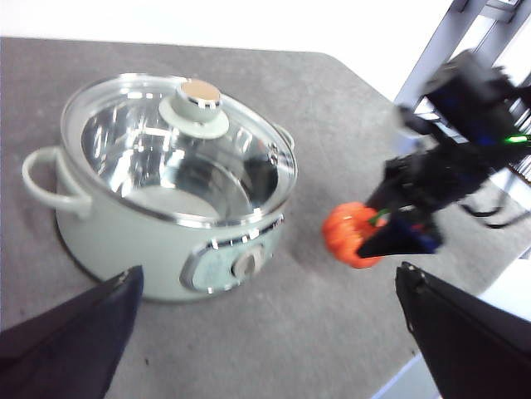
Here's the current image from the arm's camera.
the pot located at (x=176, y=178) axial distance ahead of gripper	375mm
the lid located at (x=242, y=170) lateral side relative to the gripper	left
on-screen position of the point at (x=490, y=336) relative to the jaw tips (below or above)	below
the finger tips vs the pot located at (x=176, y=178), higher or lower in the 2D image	lower
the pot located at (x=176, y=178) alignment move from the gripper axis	left: 129mm; down: 80mm
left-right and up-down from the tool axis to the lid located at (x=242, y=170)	left: 37mm; down: 64mm
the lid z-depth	489mm
